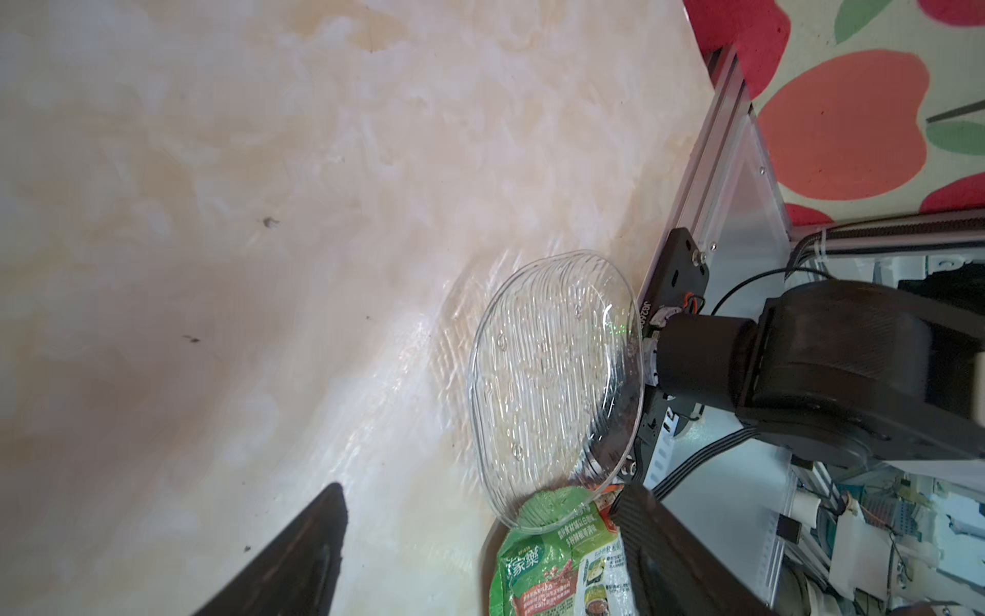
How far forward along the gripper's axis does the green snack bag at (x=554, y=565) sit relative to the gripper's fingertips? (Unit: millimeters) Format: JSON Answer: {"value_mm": 58}
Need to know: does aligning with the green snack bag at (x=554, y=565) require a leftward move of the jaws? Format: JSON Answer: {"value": false}
